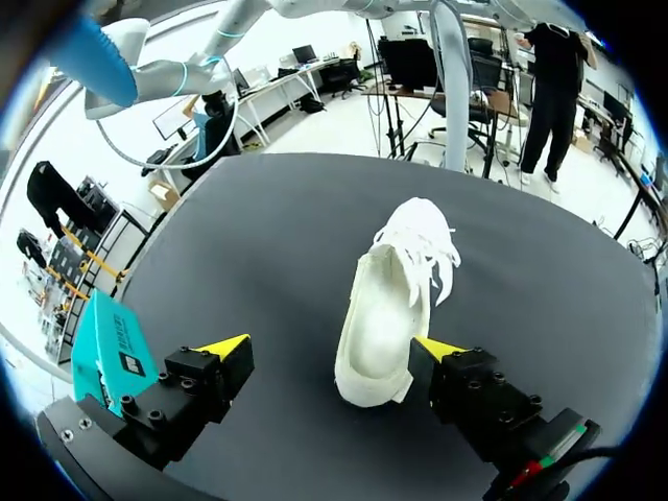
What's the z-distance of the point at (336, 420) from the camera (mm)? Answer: 216 mm.
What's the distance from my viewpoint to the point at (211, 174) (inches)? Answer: 29.6 in.
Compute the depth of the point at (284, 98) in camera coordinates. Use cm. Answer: 329.5 cm.
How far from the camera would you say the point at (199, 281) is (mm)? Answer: 419 mm.
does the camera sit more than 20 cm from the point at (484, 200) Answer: Yes.
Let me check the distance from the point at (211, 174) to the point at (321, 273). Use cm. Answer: 71.8 cm.
